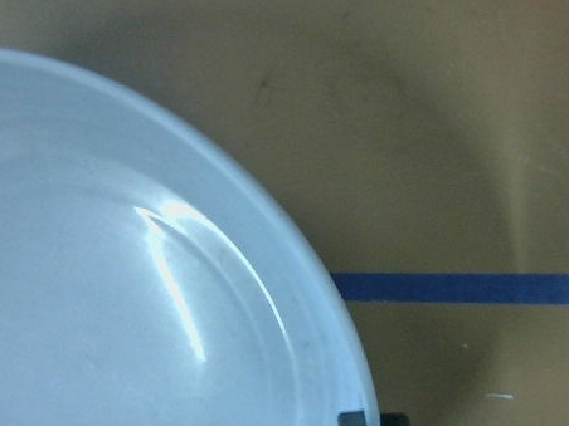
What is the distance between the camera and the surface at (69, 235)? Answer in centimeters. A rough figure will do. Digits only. 20
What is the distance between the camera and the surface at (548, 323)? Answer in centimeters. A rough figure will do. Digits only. 17
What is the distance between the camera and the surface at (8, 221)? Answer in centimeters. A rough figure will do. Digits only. 20
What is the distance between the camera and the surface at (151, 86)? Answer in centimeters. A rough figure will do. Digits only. 19
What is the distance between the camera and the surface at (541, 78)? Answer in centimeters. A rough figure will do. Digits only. 15
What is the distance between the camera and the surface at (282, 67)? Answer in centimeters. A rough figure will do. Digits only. 18
